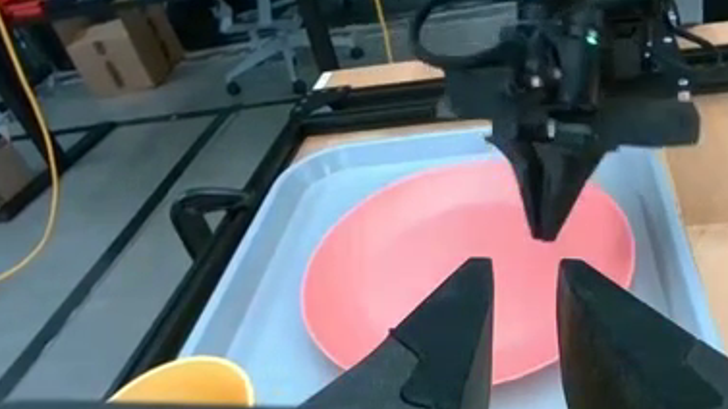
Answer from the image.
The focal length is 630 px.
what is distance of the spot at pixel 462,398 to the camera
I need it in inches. About 2.4 inches
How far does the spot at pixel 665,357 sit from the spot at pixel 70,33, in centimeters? About 382.9 centimeters
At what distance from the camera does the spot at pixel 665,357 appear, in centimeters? About 6.5 centimeters
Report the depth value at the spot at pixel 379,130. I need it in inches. About 27.5 inches
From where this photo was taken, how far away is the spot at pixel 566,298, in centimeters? About 9.1 centimeters
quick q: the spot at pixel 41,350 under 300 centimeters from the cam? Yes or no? Yes
